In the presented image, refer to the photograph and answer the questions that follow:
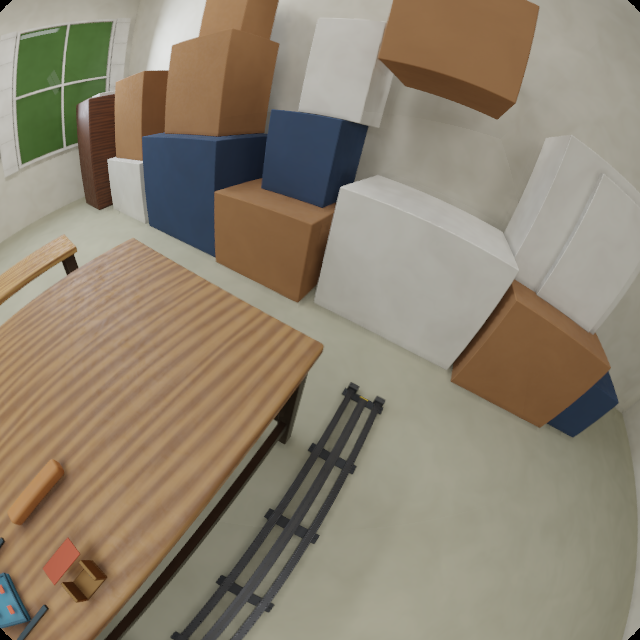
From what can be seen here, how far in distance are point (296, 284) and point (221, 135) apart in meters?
1.610

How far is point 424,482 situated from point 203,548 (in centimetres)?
131.1

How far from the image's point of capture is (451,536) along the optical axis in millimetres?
1092

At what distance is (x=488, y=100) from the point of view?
982 mm

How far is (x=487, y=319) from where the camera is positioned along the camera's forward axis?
1758mm

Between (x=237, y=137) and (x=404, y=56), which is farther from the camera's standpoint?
(x=237, y=137)

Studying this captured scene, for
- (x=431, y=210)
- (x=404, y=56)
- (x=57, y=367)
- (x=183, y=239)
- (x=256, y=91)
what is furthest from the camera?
(x=183, y=239)

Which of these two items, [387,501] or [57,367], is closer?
[57,367]

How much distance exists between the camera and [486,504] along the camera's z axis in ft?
4.078

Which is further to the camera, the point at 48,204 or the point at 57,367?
the point at 48,204

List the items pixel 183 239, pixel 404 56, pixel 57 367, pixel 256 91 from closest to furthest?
pixel 57 367 → pixel 404 56 → pixel 256 91 → pixel 183 239

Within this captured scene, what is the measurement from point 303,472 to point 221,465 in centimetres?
88.7

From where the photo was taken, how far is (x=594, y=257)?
1.112m

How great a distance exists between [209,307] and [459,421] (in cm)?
183.4

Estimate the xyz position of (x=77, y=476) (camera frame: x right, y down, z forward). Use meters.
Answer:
(-0.615, 0.397, 0.393)

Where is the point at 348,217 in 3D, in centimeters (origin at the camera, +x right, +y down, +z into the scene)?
(19.6, -70.4, 174.2)

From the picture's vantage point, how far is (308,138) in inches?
68.46

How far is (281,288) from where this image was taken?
2293 millimetres

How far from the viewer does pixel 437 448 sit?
153.7cm

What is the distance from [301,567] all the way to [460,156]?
320.3cm

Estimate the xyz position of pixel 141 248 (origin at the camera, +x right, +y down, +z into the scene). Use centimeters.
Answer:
(-88.9, -35.6, 109.6)

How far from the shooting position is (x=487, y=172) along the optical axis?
1.852 metres

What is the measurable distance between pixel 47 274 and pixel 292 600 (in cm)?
371.7
